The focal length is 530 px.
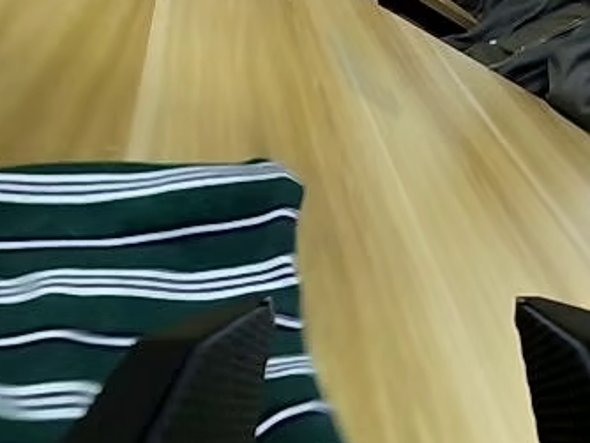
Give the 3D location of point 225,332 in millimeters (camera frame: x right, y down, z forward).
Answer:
(-10, 17, 83)

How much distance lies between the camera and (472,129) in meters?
0.54

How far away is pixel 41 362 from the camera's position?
0.16 meters

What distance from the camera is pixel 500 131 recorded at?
1.924 ft

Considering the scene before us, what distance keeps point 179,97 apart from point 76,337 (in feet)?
0.58

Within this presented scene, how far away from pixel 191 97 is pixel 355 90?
0.581 ft

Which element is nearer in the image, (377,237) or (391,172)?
(377,237)

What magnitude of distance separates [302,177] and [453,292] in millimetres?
107

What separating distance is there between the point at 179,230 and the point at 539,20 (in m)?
1.00

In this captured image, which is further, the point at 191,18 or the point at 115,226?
the point at 191,18

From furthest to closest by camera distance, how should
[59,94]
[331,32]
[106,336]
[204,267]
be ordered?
[331,32] > [59,94] > [204,267] > [106,336]

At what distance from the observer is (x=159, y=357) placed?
0.08 meters

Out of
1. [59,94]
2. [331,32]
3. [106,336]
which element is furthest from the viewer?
[331,32]

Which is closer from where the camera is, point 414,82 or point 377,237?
point 377,237

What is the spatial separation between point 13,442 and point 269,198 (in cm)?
14.9

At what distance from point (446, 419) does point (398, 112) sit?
1.047 feet

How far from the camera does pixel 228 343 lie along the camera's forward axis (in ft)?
0.27

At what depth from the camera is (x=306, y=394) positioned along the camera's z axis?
0.587 feet

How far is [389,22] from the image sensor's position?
2.362 feet

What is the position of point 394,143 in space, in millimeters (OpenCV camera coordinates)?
(77, -60, 410)

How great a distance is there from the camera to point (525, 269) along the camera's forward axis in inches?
13.84

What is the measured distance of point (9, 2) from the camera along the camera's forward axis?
30.9 cm

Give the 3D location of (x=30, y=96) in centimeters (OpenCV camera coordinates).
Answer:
(-10.9, -5.2, 25.8)
